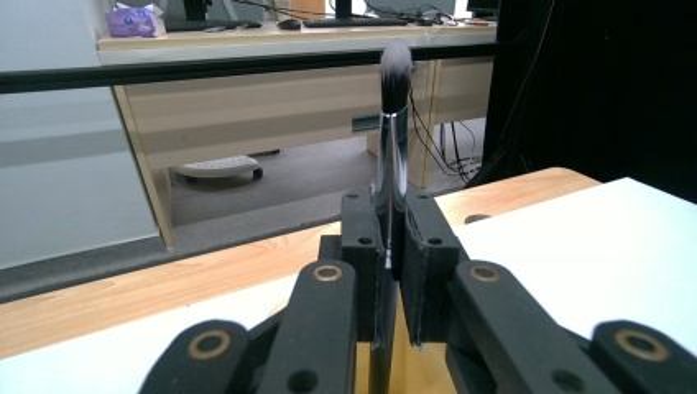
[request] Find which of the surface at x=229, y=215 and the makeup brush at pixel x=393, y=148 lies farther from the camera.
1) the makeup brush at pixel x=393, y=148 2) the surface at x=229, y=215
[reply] 2)
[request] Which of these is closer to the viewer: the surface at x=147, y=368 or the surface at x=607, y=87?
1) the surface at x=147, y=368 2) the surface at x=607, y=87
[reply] 1)
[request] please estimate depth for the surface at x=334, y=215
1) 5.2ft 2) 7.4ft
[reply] 1)
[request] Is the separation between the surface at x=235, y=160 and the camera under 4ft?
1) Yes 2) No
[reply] 2)
